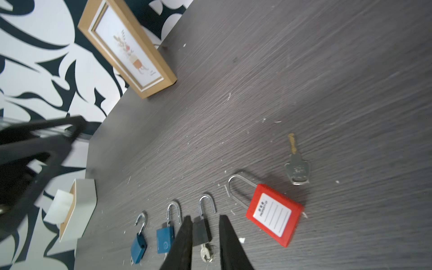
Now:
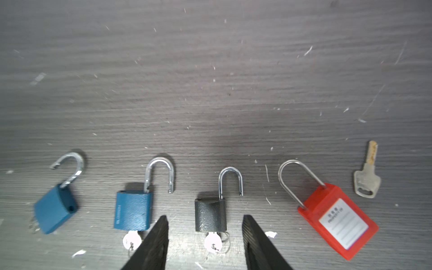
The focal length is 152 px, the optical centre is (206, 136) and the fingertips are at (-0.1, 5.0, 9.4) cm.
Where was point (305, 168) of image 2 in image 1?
[242, 178]
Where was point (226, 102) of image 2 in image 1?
[196, 153]
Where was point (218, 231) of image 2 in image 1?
[203, 243]
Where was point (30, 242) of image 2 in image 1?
out of view
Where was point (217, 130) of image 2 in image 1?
[195, 172]
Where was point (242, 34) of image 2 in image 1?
[195, 110]
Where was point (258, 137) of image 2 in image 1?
[216, 167]
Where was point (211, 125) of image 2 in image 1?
[192, 171]
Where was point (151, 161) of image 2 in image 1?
[168, 205]
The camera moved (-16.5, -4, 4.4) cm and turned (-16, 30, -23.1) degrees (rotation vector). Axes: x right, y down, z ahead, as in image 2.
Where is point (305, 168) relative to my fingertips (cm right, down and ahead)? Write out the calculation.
Same point in image 1: (242, 178)
Lens distortion: small
With the camera's turn undone = (242, 178) rotated by (16, -30, 23.1) degrees = (151, 130)
Shift in x = 151 - 305 = -154 px
Pixels from centre = 151 - 206 = -55 px
Depth = (focal length * move right - pixels from centre * move ahead) / shift = (152 * (-16.5) - (-55) * 4.4) / (-154) = (-2508 - (-242)) / (-154) = -2266 / (-154) = 14.7 cm
Right of the camera ≈ 9.6 cm
Down from the camera ≈ 2.9 cm
From the fingertips = (right, down, depth) - fingertips = (9.6, 2.9, 14.7) - (-0.1, 5.0, 9.4) = (9.7, -2.1, 5.3) cm
Between the fingers? no
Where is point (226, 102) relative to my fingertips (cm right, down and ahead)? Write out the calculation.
Same point in image 1: (196, 153)
Lens distortion: small
With the camera's turn undone = (196, 153) rotated by (16, -30, 23.1) degrees = (108, 84)
Shift in x = 108 - 226 = -118 px
Pixels from centre = 108 - 206 = -98 px
Depth = (focal length * move right - pixels from centre * move ahead) / shift = (152 * (-16.5) - (-98) * 4.4) / (-118) = (-2508 - (-431.2)) / (-118) = -2076.8 / (-118) = 17.6 cm
Right of the camera ≈ 2.3 cm
Down from the camera ≈ -3.7 cm
From the fingertips = (right, down, depth) - fingertips = (2.3, -3.7, 17.6) - (-0.1, 5.0, 9.4) = (2.4, -8.7, 8.2) cm
Between the fingers? no
